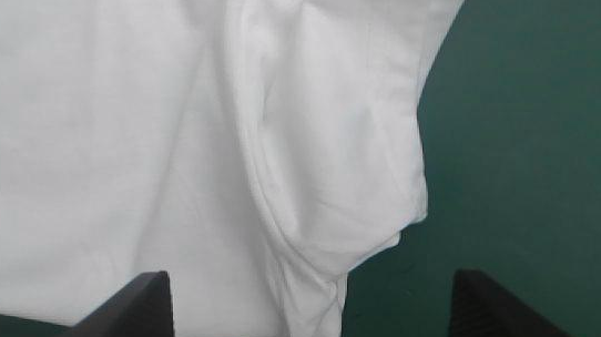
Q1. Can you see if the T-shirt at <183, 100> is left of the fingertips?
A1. yes

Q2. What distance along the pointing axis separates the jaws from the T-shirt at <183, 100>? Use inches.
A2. 5.3 inches

